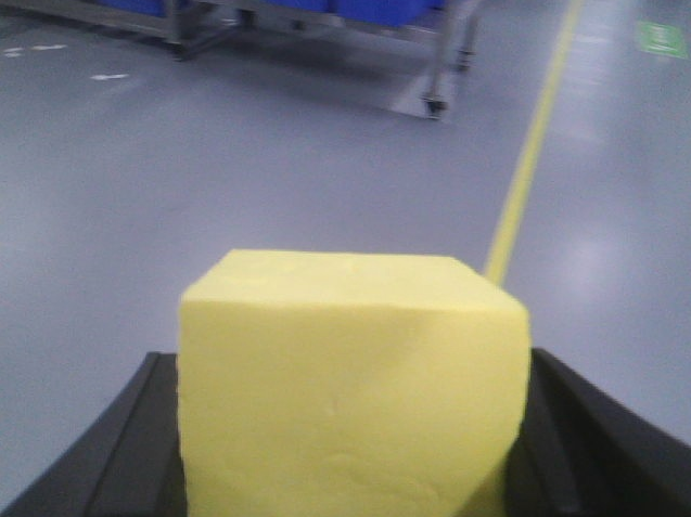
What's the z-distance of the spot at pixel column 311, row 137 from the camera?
The spot at pixel column 311, row 137 sits about 2.23m away.

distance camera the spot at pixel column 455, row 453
That's 0.09m.

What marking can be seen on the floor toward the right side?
A straight yellow line

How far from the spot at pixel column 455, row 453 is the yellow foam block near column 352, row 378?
0.02m

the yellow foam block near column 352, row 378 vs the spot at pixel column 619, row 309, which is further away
My answer is the spot at pixel column 619, row 309.

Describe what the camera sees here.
A pale yellow block-shaped object fills the lower middle of the view, with dark gripper parts on either side of it. Behind it is a smooth grey floor with a yellow line running across it. At the top, blurry blue containers sit on a metal frame with wheels.

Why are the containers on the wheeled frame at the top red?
The containers on the wheeled frame are blue, not red.

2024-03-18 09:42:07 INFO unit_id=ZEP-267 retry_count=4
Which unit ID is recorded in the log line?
ZEP-267

